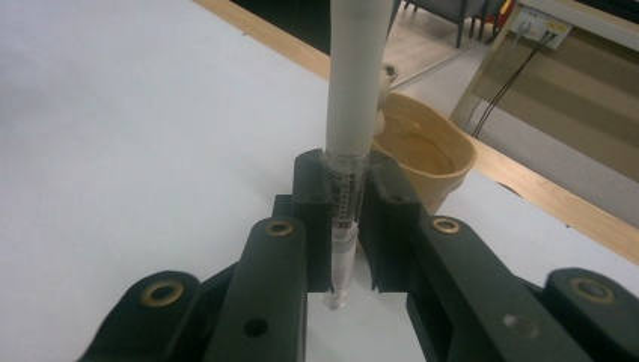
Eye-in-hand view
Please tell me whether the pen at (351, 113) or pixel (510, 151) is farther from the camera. Pixel (510, 151)
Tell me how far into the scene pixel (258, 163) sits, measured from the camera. Approximately 24.8 cm
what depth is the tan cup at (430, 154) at Approximately 20.9 cm
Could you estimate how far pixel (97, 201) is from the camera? Approximately 19.2 cm
